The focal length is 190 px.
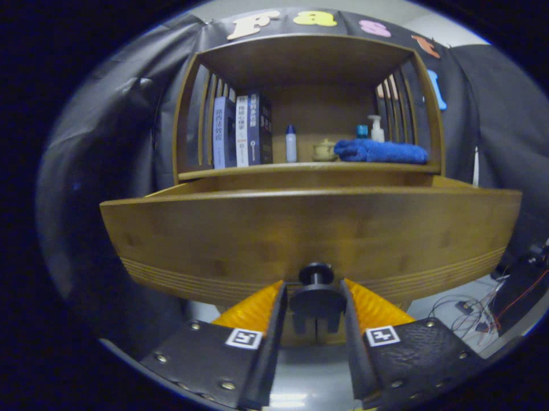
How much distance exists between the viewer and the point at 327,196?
118 mm

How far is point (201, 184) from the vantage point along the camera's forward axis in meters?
0.35

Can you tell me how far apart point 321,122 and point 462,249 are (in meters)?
0.64

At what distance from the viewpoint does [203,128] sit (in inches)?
17.05

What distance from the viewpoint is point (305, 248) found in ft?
0.43

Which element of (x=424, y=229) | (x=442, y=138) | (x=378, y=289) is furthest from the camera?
(x=442, y=138)

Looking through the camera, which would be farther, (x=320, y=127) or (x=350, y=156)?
(x=320, y=127)

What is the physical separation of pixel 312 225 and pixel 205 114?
473 mm

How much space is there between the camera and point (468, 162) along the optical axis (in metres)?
0.53

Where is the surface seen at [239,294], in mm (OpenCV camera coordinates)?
(-38, 95, 157)

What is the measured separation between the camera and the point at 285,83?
0.55 m

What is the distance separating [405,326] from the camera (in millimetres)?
51

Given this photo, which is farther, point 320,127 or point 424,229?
point 320,127

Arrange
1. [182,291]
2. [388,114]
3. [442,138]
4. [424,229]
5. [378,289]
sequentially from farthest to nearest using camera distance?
1. [388,114]
2. [442,138]
3. [182,291]
4. [378,289]
5. [424,229]

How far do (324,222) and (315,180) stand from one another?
21.7 cm

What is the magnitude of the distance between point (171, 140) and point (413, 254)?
2.622 ft

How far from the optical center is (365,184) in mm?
315

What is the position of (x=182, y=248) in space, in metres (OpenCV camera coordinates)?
(-0.087, 0.042, 0.154)

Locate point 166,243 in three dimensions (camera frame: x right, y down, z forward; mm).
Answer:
(-108, 40, 158)

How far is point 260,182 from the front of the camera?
0.35 metres

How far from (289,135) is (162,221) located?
0.49 meters

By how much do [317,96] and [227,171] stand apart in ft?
1.71

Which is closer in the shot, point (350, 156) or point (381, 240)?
point (381, 240)
